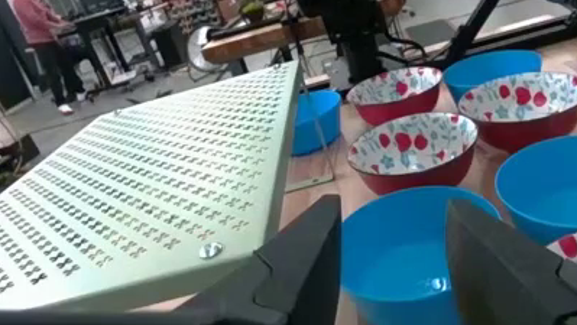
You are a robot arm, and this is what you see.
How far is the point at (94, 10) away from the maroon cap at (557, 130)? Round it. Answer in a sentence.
This photo doesn't show any maroon cap.

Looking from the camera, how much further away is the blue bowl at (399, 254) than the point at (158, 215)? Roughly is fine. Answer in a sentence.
The front-to-back separation from the point at (158, 215) back to the blue bowl at (399, 254) is 107 millimetres.

